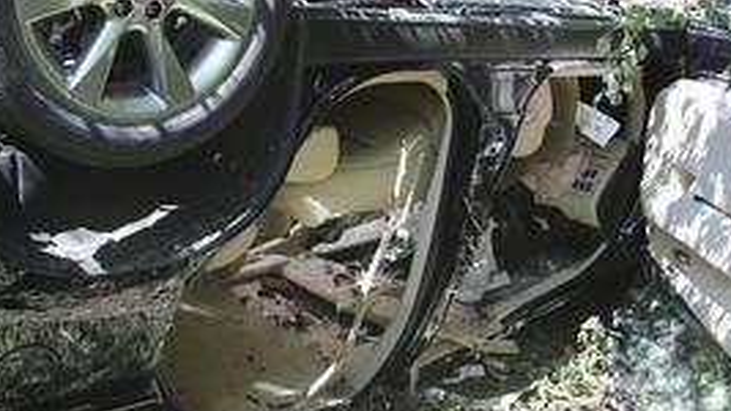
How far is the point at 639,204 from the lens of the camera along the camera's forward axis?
3.78 m

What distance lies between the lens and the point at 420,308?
334 centimetres

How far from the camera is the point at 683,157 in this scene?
11.1 feet

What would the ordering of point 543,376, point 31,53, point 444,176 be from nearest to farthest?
1. point 31,53
2. point 444,176
3. point 543,376

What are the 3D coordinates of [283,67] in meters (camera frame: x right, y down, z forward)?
(-0.20, -0.33, 2.69)

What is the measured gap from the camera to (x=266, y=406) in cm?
332

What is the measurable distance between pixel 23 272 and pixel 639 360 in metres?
2.01

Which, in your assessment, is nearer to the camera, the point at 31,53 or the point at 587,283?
the point at 31,53

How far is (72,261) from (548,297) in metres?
1.97

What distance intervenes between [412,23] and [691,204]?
39.2 inches

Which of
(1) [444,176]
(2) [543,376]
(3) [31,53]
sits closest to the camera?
(3) [31,53]

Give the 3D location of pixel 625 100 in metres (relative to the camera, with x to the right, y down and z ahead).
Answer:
(0.84, -0.35, 3.79)

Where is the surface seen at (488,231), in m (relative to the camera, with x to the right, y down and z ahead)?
(0.39, 0.08, 3.68)

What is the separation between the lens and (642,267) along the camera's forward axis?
374 centimetres

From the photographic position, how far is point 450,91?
3135 millimetres

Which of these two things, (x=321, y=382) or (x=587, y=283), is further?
(x=587, y=283)

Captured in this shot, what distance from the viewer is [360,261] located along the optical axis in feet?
12.0

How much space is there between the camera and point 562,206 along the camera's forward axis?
4.01 metres

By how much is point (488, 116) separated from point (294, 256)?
2.87 ft

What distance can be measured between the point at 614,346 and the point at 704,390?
1.19 ft

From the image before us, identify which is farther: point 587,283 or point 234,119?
point 587,283

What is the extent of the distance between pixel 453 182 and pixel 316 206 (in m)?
0.39

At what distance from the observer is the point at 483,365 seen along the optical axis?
3926 millimetres
